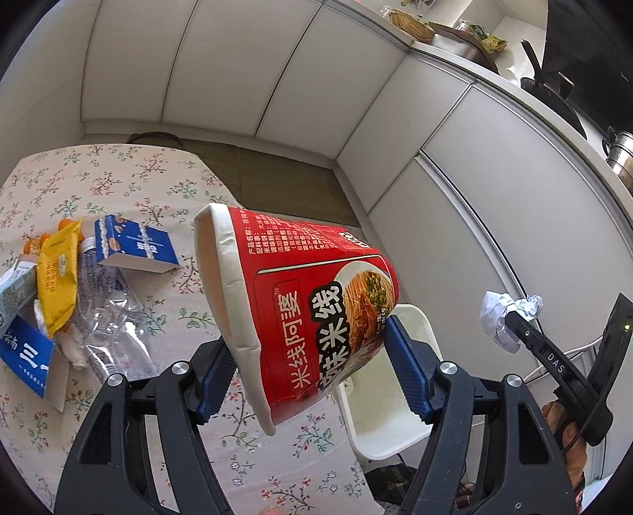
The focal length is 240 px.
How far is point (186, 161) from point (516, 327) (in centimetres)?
53.9

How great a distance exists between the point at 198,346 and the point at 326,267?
0.658 ft

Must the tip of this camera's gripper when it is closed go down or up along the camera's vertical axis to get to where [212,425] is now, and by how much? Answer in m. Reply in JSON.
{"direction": "down", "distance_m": 0.123}

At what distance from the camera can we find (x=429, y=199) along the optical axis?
0.654 m

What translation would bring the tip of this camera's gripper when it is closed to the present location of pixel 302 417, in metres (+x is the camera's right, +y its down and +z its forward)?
(-0.015, 0.134, 0.090)

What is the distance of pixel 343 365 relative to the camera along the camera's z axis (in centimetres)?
9.5

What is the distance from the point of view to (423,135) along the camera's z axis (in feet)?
2.174

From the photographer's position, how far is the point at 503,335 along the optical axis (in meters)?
0.196

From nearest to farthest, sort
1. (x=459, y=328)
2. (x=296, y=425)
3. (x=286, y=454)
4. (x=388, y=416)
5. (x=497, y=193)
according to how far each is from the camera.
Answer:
(x=286, y=454) < (x=296, y=425) < (x=388, y=416) < (x=497, y=193) < (x=459, y=328)

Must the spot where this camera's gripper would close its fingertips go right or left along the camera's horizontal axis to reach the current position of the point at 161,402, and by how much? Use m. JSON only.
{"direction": "left", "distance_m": 0.045}

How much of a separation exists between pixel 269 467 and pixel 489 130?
0.804 meters

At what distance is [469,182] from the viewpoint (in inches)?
21.15

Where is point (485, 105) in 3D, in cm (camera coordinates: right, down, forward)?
(47.5, -43.1, 45.5)

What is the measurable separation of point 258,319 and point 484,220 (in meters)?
0.626

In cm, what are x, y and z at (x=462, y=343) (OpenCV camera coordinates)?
(38.0, 21.9, 52.5)

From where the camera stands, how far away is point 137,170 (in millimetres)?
300

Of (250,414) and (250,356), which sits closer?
(250,356)

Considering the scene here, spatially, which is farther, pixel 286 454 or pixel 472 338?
pixel 472 338

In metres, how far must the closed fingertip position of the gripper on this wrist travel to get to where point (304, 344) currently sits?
0.051

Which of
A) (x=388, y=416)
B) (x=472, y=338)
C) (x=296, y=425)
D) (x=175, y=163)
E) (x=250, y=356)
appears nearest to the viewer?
(x=250, y=356)

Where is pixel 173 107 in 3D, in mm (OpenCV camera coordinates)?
(-536, -567, 667)

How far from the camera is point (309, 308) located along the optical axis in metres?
0.082

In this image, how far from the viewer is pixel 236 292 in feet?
0.216

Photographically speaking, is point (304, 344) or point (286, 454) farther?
point (286, 454)

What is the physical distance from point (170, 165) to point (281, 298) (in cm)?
40.1

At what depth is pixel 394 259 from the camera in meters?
0.771

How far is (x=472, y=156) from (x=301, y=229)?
660mm
